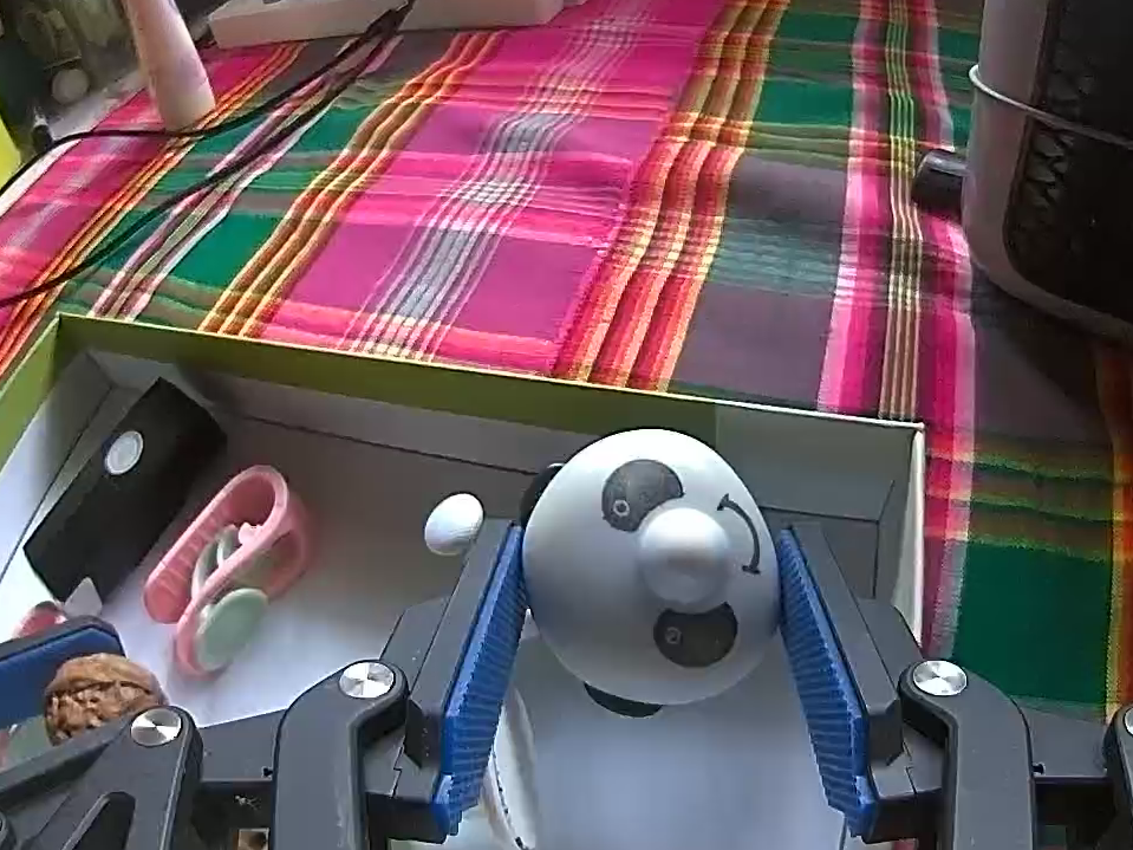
> In this image, is the white panda-face ball narrower than 6 cm? Return a boolean.
True
